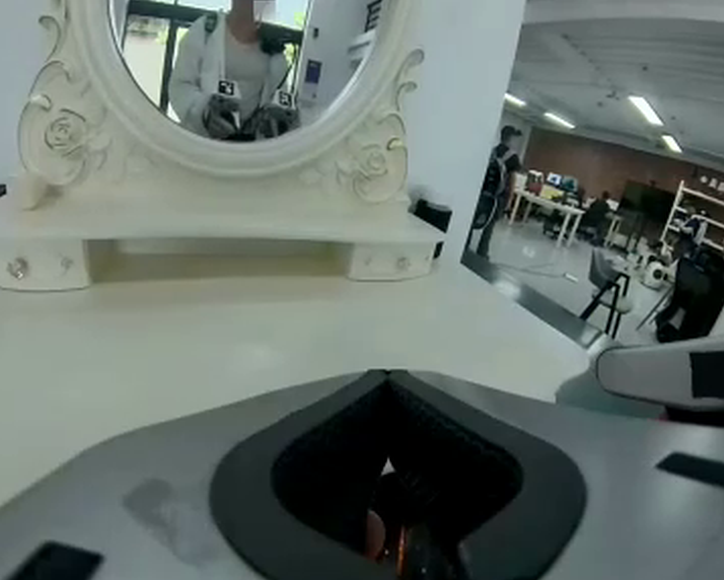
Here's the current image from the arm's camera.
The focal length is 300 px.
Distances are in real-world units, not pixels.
### Between point (422, 408) and point (349, 345), what's the distance?
11.7 in.

### Point (177, 305) or point (597, 228): which one is nearer the camera?
Point (177, 305).

### Would point (349, 345) be more than 10 in from the camera in this shot? Write 1 for yes and 0 for no.
1

### How far does the camera sit from point (297, 92)?
17.2 in.

